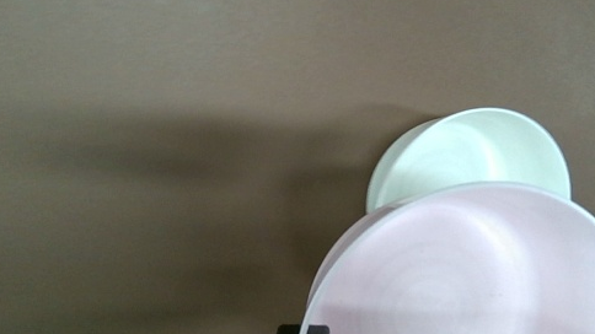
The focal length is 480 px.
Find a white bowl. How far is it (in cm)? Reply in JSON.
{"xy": [477, 144], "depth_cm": 29.4}
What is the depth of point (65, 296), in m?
0.255
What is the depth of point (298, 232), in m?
0.284
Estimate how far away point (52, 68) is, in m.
0.226
